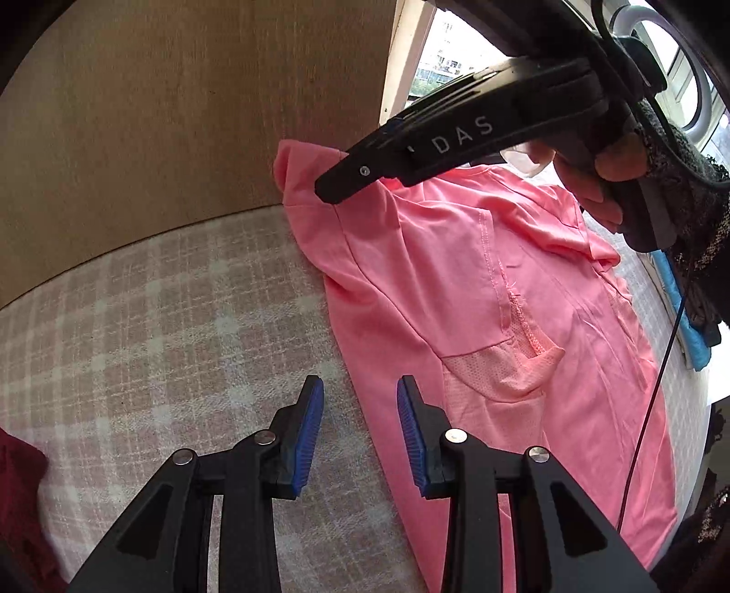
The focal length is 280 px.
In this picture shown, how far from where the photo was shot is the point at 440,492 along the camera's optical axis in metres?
0.066

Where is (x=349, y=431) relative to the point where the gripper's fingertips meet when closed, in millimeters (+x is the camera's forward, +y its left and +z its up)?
(3, 6, -29)

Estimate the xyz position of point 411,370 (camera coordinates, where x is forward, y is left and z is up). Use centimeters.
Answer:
(14.0, -2.6, -3.2)

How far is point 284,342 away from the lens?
15.2 centimetres

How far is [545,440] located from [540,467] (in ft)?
0.343

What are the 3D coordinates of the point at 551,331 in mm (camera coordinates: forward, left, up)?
(170, -139, -18)

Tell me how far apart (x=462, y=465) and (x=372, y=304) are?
0.318 ft

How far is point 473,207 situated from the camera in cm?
19.5

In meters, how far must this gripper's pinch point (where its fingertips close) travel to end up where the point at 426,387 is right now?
0.035

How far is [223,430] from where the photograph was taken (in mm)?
125

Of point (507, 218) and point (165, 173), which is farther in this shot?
point (507, 218)

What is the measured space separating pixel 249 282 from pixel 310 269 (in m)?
0.039

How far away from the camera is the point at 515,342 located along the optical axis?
0.155 meters

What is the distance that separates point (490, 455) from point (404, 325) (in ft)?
0.283

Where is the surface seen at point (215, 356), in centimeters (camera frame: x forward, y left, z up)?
(14.2, 8.3, -2.8)

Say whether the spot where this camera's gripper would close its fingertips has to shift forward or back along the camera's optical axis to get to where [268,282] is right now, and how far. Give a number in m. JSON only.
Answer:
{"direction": "forward", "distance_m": 0.036}

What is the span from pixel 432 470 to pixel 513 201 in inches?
8.73

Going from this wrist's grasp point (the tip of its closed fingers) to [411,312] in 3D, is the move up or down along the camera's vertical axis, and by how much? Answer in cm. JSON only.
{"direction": "up", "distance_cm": 3.2}

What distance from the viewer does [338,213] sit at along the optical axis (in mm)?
157

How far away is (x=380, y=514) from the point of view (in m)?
0.114

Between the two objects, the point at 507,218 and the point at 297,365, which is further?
the point at 507,218

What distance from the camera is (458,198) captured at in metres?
0.207

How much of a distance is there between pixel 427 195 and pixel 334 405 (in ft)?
0.547

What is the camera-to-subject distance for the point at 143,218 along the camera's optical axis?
15.9cm
